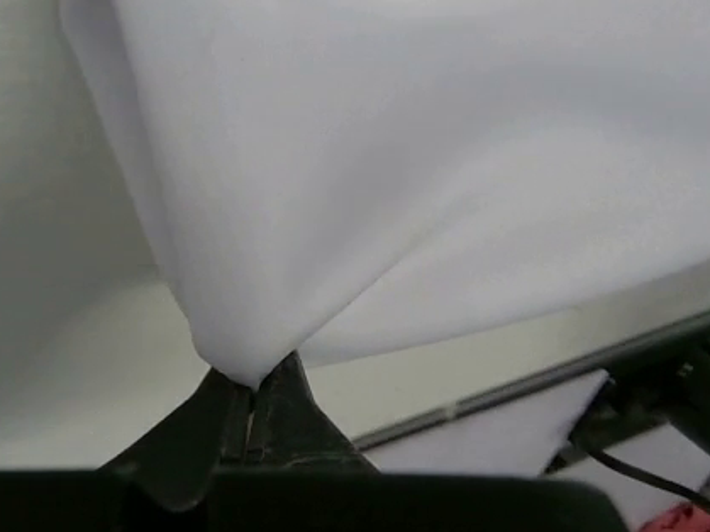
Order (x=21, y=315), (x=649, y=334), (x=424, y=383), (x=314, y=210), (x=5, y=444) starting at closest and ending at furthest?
(x=314, y=210), (x=21, y=315), (x=5, y=444), (x=424, y=383), (x=649, y=334)

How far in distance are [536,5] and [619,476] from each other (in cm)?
49.7

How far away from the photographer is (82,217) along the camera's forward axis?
0.183 metres

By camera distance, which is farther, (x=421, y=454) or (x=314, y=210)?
(x=421, y=454)

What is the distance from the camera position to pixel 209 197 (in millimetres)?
153

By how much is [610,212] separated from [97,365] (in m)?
0.168

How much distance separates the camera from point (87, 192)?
0.180 metres

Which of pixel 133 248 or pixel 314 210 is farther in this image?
pixel 133 248

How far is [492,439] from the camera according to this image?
407 mm

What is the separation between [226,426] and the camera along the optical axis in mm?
94

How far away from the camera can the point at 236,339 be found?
12.9 centimetres

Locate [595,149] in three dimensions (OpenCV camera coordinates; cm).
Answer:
(7.4, -3.6, 21.5)

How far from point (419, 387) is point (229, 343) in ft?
0.717

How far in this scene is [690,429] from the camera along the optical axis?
0.486 meters

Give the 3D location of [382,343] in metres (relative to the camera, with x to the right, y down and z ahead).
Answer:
(0.006, 0.019, 0.162)

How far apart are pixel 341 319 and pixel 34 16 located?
0.332 ft

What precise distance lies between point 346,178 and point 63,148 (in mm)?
75

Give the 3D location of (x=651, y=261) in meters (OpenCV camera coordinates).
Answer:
(0.087, -0.001, 0.205)

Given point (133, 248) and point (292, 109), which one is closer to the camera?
point (292, 109)

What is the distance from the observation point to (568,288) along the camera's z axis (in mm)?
191

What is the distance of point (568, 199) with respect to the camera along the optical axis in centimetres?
20.0

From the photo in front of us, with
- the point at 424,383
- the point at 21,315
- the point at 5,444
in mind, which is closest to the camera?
the point at 21,315

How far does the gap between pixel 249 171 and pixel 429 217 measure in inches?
1.99
